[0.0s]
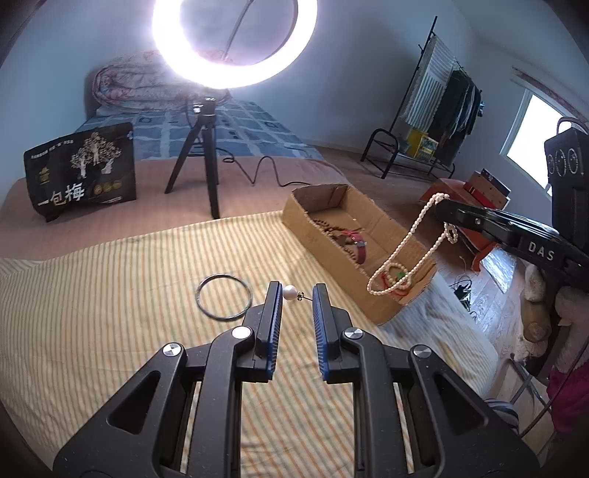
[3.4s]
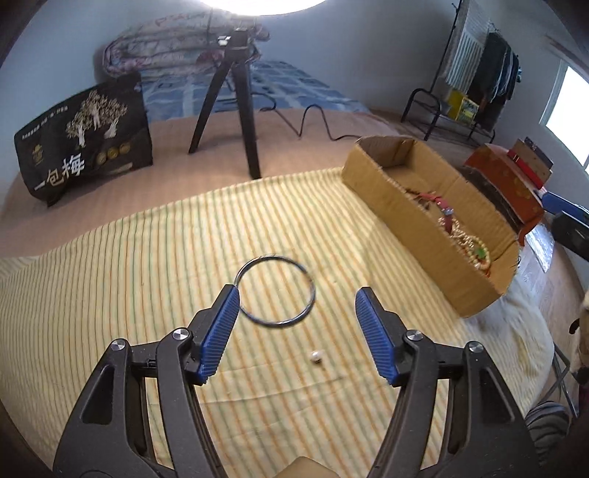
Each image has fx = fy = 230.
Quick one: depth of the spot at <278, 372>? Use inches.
5.8 inches
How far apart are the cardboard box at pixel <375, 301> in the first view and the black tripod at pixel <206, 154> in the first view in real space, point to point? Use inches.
13.3 inches
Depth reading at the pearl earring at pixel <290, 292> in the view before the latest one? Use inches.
4.8 inches
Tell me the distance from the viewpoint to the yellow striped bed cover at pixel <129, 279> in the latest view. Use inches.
6.6 inches
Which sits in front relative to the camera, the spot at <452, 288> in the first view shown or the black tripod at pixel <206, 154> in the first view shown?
the black tripod at pixel <206, 154> in the first view shown
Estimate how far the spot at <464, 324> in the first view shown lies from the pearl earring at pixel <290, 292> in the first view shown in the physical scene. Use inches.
17.0 inches
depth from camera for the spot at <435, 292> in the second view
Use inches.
8.4 inches
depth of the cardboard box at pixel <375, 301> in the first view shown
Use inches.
10.9 inches
